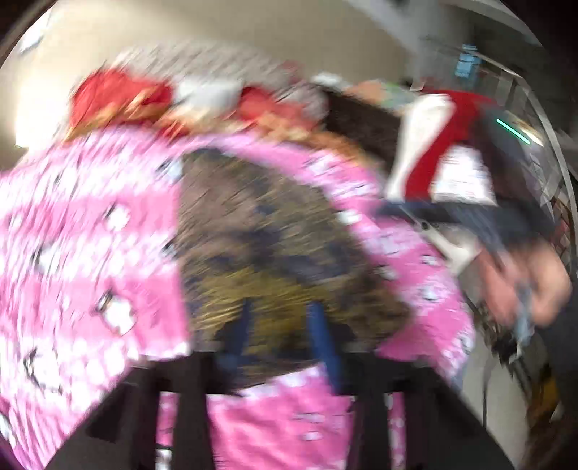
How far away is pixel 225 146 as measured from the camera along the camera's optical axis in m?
0.366

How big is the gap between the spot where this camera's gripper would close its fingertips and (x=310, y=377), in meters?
0.093

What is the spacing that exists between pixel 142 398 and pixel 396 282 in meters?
0.360

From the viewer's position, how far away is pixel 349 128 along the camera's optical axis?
1158 mm

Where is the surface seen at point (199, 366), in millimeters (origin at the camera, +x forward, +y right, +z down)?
(66, -28, 42)

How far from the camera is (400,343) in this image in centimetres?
22.4

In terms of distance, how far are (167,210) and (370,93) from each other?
61.46 inches

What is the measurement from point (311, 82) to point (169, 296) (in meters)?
1.601

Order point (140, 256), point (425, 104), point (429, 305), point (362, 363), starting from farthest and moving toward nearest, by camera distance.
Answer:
point (425, 104) → point (429, 305) → point (140, 256) → point (362, 363)

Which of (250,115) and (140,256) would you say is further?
(250,115)

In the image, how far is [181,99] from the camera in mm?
613

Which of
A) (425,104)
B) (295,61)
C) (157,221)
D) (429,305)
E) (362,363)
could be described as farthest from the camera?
(295,61)

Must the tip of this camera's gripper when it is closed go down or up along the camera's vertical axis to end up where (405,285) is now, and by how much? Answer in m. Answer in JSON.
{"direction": "down", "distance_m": 0.031}

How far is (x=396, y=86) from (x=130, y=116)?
1.645m

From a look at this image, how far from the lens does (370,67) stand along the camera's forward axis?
4.210 ft

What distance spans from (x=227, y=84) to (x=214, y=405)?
3.332 ft

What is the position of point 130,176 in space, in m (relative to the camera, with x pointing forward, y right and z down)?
(0.260, -0.219, -0.104)

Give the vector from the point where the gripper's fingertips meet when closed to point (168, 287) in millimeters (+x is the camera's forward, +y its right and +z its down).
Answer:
(68, -110, 6)

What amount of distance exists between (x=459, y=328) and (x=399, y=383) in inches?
15.61

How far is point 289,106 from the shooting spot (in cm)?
88.4

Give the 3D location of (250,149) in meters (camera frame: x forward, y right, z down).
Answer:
(0.384, -0.054, -0.183)

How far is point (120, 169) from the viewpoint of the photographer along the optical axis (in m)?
0.255

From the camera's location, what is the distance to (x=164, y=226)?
24.9cm

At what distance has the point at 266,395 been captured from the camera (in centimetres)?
15.0

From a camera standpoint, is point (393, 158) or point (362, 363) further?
point (393, 158)

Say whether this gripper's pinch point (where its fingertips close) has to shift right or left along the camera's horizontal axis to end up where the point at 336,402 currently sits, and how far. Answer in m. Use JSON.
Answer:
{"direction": "right", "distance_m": 0.051}

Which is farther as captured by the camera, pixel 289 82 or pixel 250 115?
pixel 289 82
